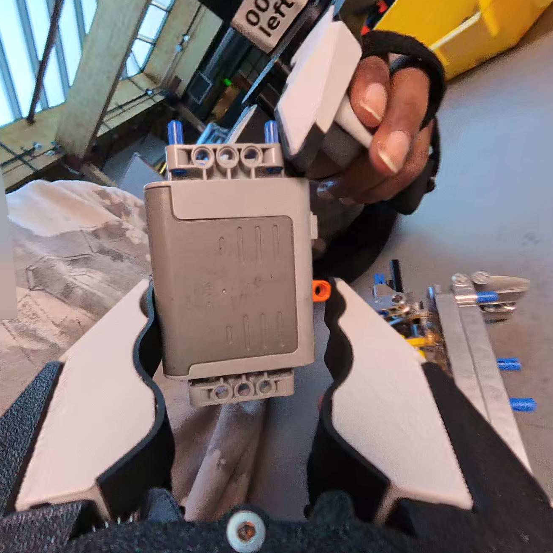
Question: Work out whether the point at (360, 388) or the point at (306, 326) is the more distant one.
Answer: point at (306, 326)

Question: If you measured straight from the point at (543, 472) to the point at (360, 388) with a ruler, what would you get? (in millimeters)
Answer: 98

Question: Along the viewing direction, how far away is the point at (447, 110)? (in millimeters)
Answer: 422

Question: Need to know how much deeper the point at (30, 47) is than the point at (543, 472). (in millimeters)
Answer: 4976

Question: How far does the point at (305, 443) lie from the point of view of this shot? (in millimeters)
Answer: 224

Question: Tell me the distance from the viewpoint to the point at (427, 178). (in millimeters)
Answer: 238

